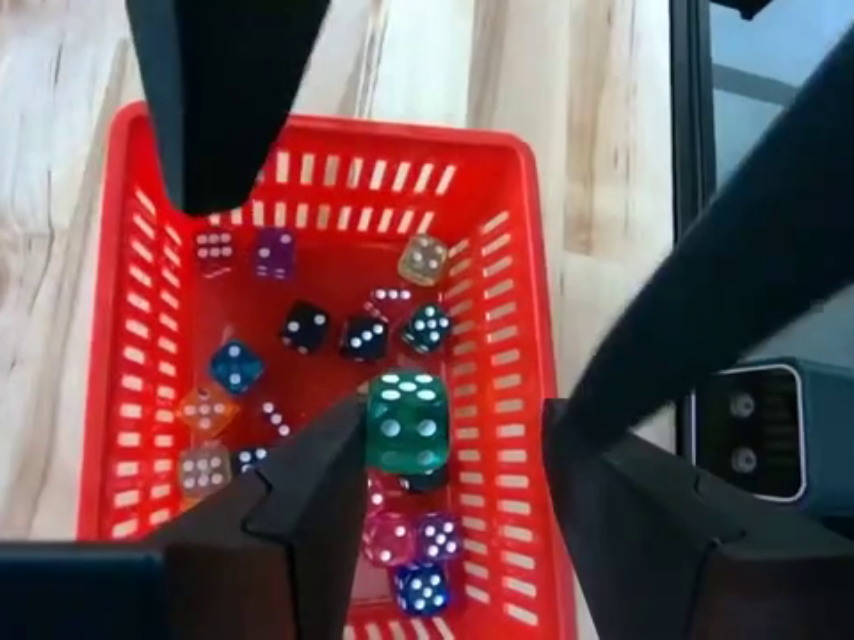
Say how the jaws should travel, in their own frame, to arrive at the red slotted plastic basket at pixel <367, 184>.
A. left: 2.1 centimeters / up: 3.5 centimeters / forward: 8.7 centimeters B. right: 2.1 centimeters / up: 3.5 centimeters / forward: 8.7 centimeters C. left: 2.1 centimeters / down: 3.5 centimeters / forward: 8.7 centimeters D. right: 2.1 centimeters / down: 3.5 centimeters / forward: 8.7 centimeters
A

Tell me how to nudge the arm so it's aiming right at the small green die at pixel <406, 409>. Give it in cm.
Left: 0.9 centimeters / up: 0.9 centimeters

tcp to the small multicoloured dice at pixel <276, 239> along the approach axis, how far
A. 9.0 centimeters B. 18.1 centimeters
A

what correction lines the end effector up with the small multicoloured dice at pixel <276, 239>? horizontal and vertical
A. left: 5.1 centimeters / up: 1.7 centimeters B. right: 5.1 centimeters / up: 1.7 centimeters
A

